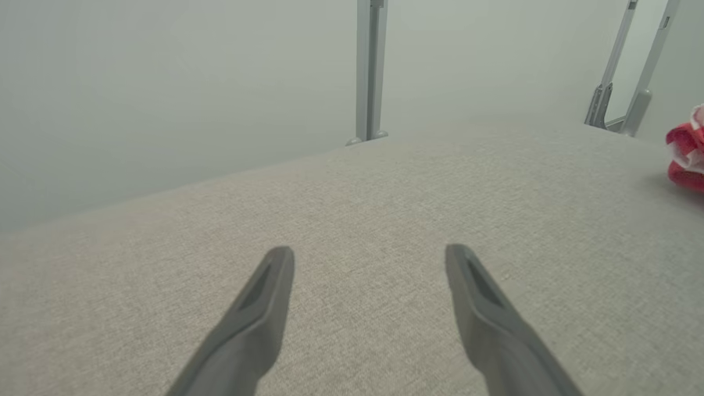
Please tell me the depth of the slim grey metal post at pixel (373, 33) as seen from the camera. Roughly 71.3 centimetres.
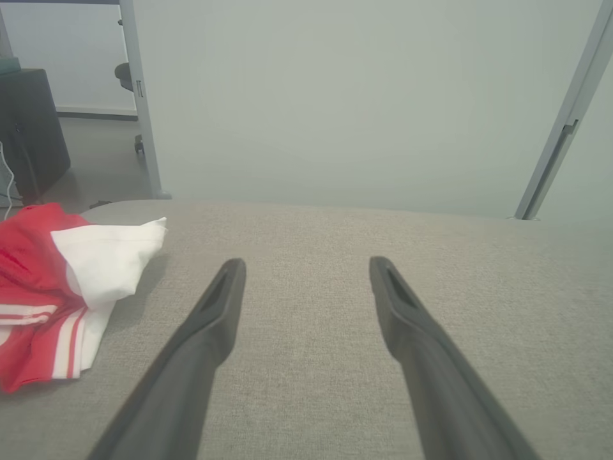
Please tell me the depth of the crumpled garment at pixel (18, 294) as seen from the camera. Roughly 23.9 centimetres.
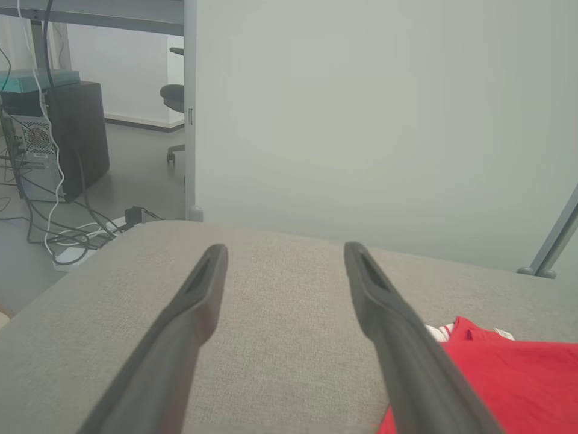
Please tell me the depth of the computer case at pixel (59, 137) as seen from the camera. Roughly 119.2 centimetres.
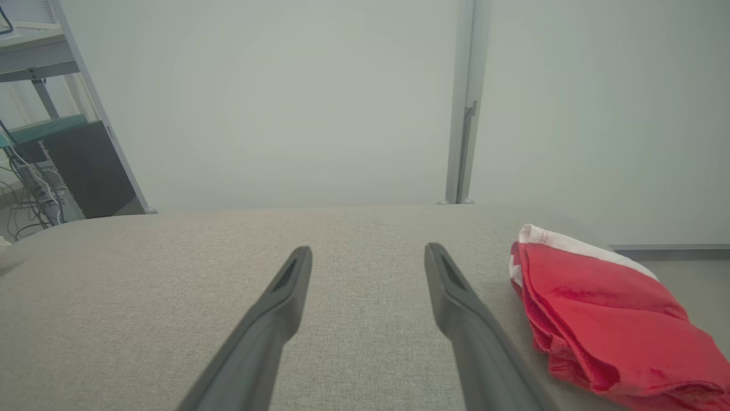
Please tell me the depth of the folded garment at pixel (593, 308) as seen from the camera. Roughly 22.0 centimetres.
